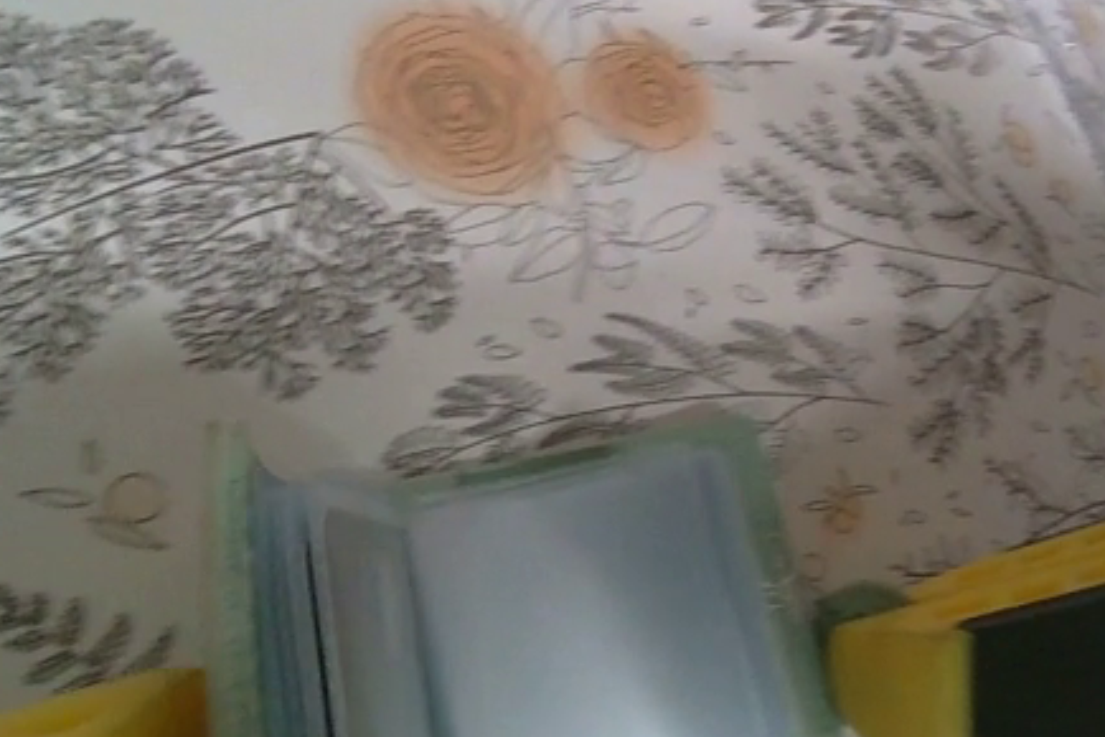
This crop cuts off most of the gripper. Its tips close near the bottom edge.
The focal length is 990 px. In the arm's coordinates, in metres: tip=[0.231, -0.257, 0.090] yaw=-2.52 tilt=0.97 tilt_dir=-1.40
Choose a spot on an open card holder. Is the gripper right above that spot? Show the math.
Open card holder: at (544, 700)
Where the gripper would land: (481, 724)
Gap right in the picture ≈ 0.010 m
Gap up in the picture ≈ 0.003 m
Picture right, in the arm's axes = (cos(yaw), sin(yaw)) = (cos(-2.52), sin(-2.52)) = (-0.813, -0.582)
Picture up, in the arm's axes = (-sin(yaw), cos(yaw)) = (0.582, -0.813)
Move = gap right × picture right + gap up × picture up = 0.010 × (-0.813, -0.582) + 0.003 × (0.582, -0.813) = (-0.006, -0.008) m
New position = tip + move = (0.231, -0.257) + (-0.006, -0.008) = (0.225, -0.265) m
Length of the move = √((-0.006)² + (-0.008)²) = 0.010 m
Lined up (within 0.02 m)? 0.010 < 0.02, so yes
